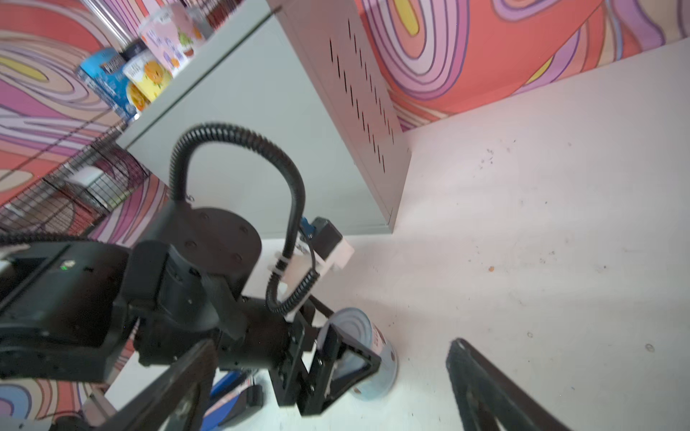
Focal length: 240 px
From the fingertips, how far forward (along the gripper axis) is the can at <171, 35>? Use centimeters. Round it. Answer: 34 cm.
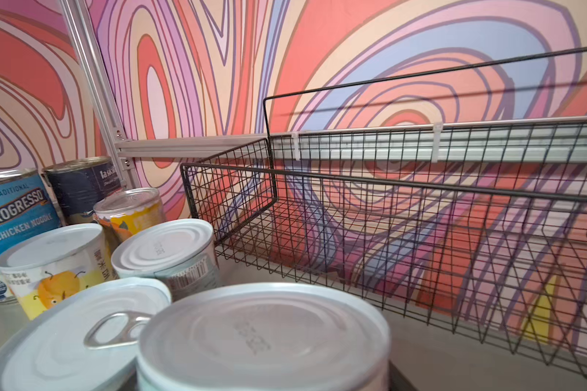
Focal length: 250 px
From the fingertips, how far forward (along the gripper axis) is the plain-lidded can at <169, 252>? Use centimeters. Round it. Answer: 9 cm.
